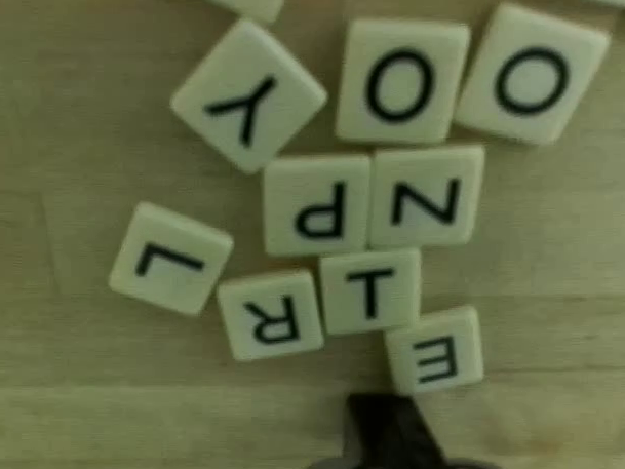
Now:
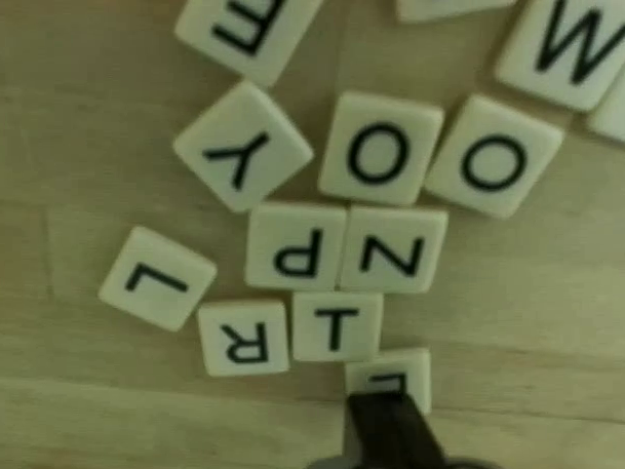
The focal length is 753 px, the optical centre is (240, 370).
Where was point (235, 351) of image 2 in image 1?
[263, 331]
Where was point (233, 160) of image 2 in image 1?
[238, 113]
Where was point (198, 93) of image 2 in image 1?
[193, 41]
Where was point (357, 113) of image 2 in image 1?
[372, 42]
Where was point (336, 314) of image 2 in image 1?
[369, 277]
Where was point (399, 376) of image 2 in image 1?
[445, 340]
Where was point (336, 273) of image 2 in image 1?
[365, 230]
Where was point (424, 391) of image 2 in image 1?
[474, 354]
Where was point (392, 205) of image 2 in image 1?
[421, 144]
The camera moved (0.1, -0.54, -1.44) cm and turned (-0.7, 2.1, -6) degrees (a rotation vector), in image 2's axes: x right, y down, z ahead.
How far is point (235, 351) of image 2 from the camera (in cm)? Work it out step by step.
In image 1: (263, 331)
Lens distortion: small
With the camera's turn undone = (263, 331) rotated by (0.7, -2.1, 6) degrees = (240, 323)
Parallax in y = 323 - 351 = -28 px
Pixels from centre = 323 - 370 = -47 px
Depth = (focal length * move down - pixels from centre * move ahead) / parallax = (753 * (-0.54) - (-47) * (-1.44)) / (-28) = (-406.62 - 67.68) / (-28) = -474.3 / (-28) = 16.9 cm
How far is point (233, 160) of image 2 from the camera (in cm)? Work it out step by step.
In image 1: (238, 113)
Lens distortion: small
With the camera's turn undone = (238, 113) rotated by (0.7, -2.1, 6) degrees = (238, 102)
Parallax in y = 102 - 160 = -58 px
Pixels from centre = 102 - 370 = -268 px
Depth = (focal length * move down - pixels from centre * move ahead) / parallax = (753 * (-0.54) - (-268) * (-1.44)) / (-58) = (-406.62 - 385.92) / (-58) = -792.54 / (-58) = 13.7 cm
